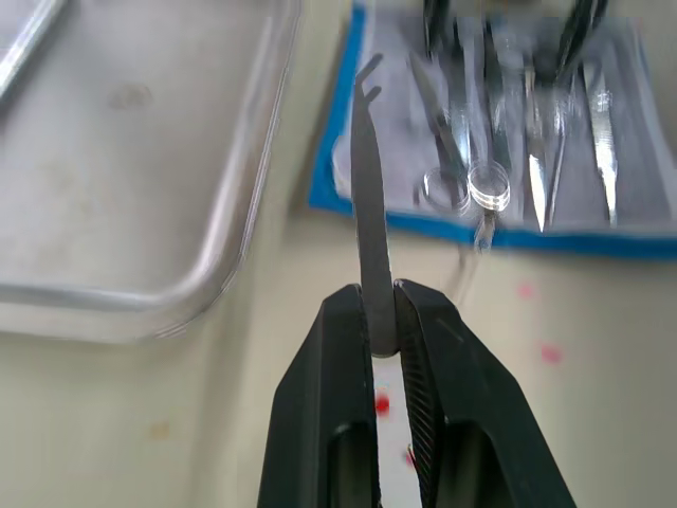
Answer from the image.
Measure the straight-line distance from pixel x=136, y=125 to pixel x=304, y=40. (Unit: cm)
about 13 cm
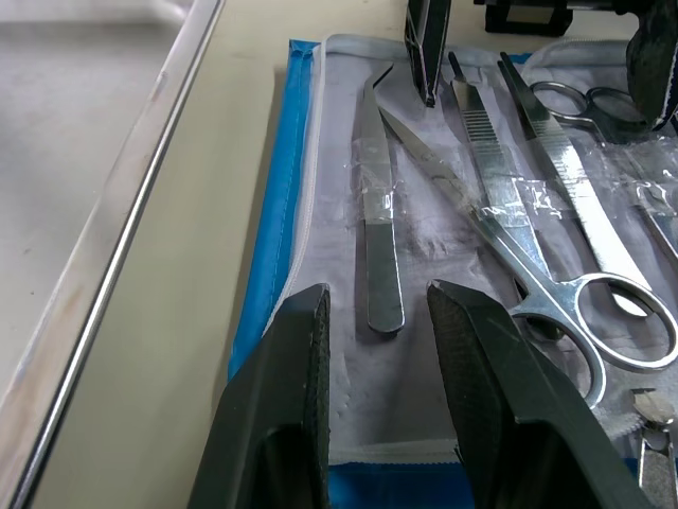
Measure the straight-line distance from pixel x=428, y=142 to pixel x=638, y=137. (Unit: cm)
about 7 cm
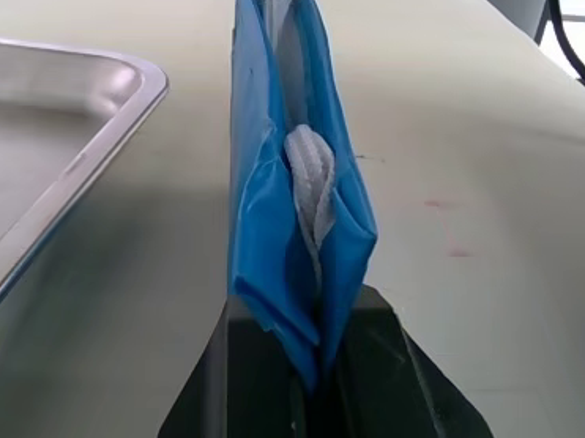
Measure the straight-line distance from pixel x=123, y=334 to pixel x=96, y=104. (Unit: cm)
about 17 cm
